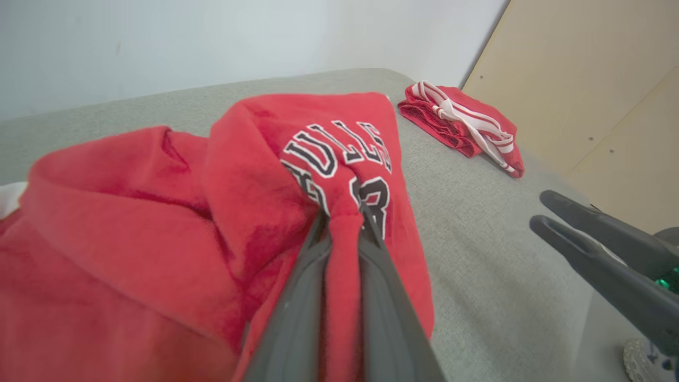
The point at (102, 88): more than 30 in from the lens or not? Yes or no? no
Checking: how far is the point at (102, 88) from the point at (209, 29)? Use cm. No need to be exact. 18
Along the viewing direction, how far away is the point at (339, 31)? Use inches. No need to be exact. 22
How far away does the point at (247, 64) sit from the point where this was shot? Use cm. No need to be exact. 48
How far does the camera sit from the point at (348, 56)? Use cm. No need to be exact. 63
